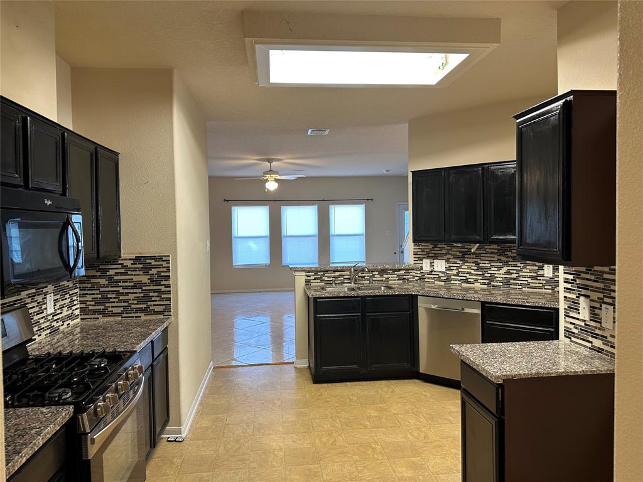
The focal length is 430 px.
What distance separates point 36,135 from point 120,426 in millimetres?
1421

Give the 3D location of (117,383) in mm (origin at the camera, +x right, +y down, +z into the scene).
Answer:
(-928, 650, 1979)

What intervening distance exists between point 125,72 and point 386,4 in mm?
1947

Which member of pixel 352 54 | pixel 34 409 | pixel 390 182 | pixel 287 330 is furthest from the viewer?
pixel 390 182

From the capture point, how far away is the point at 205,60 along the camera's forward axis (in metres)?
3.01

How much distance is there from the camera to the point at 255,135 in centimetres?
555

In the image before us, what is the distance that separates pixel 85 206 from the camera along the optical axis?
2600 millimetres

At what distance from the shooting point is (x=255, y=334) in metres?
6.34

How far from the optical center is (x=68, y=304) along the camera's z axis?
298 centimetres

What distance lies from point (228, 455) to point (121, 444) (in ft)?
3.55

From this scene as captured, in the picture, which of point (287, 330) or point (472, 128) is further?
point (287, 330)

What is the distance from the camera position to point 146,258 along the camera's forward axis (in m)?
3.17

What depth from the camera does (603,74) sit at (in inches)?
84.5

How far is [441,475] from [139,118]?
3153mm

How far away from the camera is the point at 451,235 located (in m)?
4.35

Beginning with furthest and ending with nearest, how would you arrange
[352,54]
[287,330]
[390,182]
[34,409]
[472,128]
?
[390,182]
[287,330]
[472,128]
[352,54]
[34,409]

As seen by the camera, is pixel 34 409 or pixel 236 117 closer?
pixel 34 409

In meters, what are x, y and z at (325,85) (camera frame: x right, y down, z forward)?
(0.03, -1.06, 2.96)

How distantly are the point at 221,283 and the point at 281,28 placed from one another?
27.6 feet

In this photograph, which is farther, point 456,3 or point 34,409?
point 456,3

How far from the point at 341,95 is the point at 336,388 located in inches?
109

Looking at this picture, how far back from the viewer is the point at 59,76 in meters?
2.97

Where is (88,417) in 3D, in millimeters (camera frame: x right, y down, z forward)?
(-907, 687, 1689)
